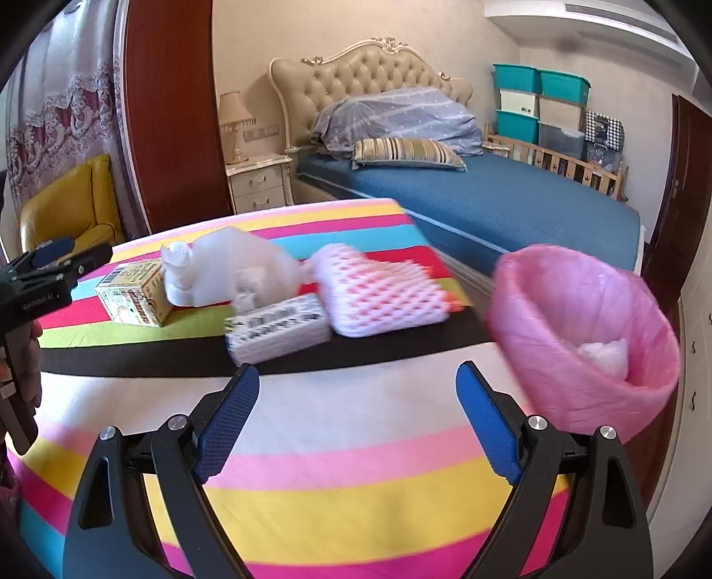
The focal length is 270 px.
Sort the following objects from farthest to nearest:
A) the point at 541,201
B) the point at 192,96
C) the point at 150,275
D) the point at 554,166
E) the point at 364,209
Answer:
the point at 554,166 → the point at 541,201 → the point at 192,96 → the point at 364,209 → the point at 150,275

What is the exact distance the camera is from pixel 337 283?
182 mm

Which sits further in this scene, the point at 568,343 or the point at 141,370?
the point at 568,343

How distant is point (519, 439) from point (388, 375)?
122 millimetres

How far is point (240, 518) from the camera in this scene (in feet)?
0.335

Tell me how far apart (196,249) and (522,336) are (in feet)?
0.899

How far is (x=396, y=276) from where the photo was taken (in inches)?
7.69

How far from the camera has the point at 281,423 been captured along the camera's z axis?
0.154 m

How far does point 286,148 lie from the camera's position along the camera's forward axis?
1.730 metres

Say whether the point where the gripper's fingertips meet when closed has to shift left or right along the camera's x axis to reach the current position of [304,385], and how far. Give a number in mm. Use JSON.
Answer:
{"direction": "left", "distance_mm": 37}

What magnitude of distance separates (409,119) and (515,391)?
5.977ft

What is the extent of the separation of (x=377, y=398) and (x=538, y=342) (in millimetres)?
123

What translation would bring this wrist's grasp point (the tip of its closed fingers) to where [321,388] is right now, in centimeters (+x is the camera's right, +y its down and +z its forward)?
(-2.6, 2.6, 4.6)

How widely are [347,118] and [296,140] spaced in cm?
49.3

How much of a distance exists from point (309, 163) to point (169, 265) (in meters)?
1.641

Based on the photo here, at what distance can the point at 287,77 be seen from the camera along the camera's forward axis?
1375 mm

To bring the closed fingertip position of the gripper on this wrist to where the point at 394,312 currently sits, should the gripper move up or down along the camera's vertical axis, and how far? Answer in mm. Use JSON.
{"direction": "up", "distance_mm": 25}

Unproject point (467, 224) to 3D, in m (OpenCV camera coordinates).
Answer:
(0.336, -0.217, 0.779)

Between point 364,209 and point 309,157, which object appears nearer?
point 364,209

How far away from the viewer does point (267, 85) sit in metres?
1.431

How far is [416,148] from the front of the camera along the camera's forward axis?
46.60 inches

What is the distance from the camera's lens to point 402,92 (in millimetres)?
1542

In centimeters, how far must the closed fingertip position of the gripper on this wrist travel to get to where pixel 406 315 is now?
6.7

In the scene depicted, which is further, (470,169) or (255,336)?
(470,169)

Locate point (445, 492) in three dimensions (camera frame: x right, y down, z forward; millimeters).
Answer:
(47, 107, 115)

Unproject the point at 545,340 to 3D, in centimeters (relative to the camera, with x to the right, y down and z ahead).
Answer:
(13.4, 3.3, 16.1)

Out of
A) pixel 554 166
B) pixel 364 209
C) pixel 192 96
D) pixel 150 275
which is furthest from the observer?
pixel 554 166
